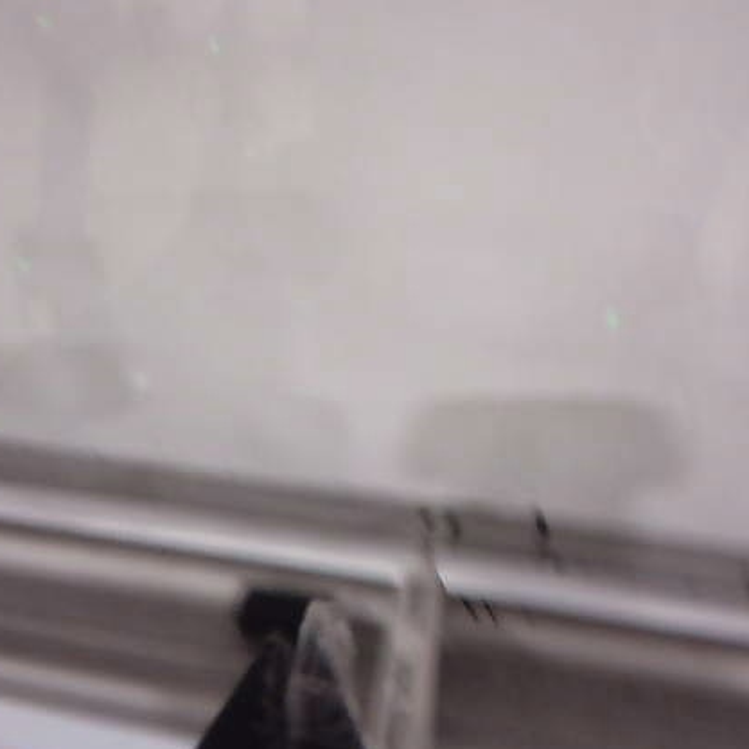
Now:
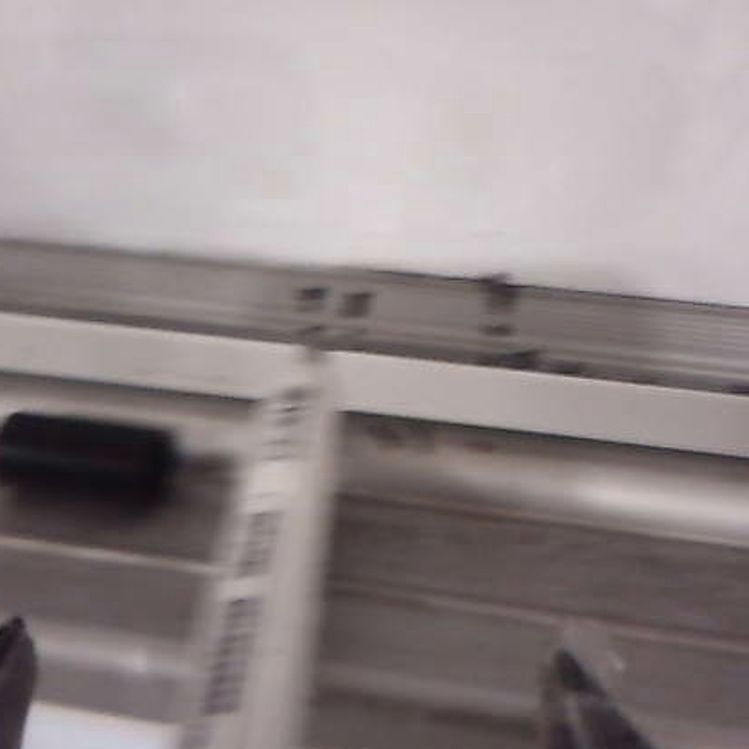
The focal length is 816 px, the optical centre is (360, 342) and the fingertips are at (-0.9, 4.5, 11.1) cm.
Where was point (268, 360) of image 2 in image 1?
[398, 552]
